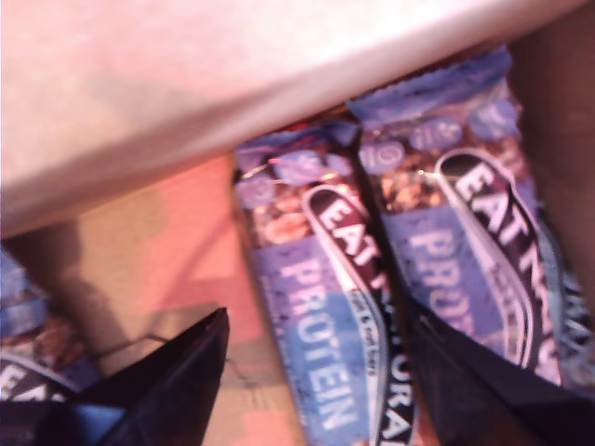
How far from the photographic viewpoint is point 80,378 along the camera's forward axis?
0.418ft

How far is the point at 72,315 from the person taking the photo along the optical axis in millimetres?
133

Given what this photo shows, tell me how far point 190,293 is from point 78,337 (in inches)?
1.42

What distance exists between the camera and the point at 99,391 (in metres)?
0.084

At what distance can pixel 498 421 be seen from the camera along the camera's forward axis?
0.081 meters

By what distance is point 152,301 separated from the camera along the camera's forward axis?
0.137 metres

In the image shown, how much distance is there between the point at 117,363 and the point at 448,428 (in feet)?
0.333

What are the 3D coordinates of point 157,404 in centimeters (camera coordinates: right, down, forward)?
(-3.0, 3.6, 8.6)

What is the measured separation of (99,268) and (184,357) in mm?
54

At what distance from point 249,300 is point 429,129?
77 mm

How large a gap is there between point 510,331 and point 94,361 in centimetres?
12.6

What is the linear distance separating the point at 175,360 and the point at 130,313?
0.159 ft

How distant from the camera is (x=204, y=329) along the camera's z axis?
11.4 cm

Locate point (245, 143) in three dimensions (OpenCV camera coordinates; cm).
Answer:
(-1.6, -2.4, 11.7)

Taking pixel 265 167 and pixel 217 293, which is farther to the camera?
pixel 217 293

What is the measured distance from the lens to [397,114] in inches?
4.38

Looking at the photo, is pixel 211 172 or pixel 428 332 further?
pixel 211 172

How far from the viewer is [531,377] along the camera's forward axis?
86 millimetres

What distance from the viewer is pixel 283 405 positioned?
144 millimetres

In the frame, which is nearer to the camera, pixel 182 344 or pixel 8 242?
pixel 182 344

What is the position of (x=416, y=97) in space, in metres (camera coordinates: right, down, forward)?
(0.029, -0.034, 0.108)
